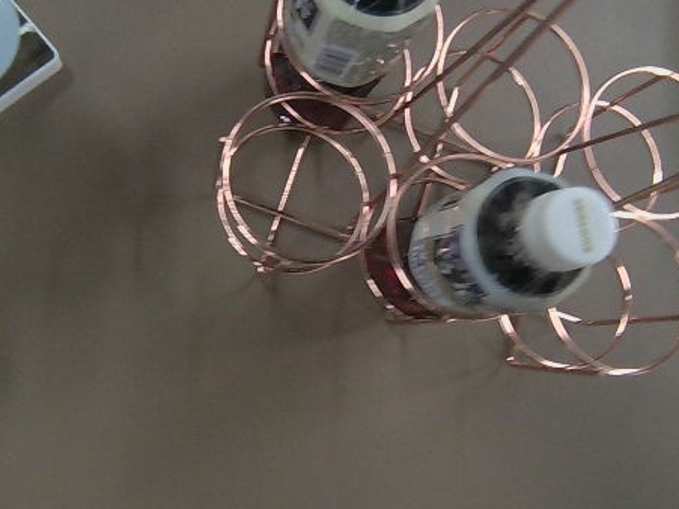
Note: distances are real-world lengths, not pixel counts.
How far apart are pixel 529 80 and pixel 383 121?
0.141 meters

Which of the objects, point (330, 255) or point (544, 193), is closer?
point (544, 193)

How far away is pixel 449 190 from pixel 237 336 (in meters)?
0.192

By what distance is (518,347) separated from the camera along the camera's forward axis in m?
0.540

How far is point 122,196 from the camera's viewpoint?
1.488 feet

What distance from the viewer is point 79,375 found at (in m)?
0.441

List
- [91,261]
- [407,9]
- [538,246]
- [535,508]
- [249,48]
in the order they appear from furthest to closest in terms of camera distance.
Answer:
[535,508], [249,48], [91,261], [407,9], [538,246]

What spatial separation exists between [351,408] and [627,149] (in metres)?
0.317

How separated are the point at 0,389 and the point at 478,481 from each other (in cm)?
33.8

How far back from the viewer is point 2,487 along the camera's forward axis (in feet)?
1.392

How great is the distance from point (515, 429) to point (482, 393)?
1.60 inches

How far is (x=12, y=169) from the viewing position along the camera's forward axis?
0.433 metres

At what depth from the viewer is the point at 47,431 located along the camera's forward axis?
43.4 cm

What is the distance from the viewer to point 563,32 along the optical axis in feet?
1.859

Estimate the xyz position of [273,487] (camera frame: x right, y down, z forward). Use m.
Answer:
(-0.045, 0.158, 0.477)

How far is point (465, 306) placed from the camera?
367 millimetres

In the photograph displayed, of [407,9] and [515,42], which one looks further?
[515,42]

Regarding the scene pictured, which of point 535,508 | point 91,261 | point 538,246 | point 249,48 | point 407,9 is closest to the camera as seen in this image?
point 538,246

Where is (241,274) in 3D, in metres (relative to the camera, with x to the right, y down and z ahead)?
(-0.067, 0.014, 0.477)

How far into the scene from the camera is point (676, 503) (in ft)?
1.911

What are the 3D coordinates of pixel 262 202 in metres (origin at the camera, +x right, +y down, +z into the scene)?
(-0.053, -0.036, 0.484)

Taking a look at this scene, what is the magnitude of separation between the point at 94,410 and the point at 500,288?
10.59 inches

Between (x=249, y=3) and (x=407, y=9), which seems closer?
(x=407, y=9)
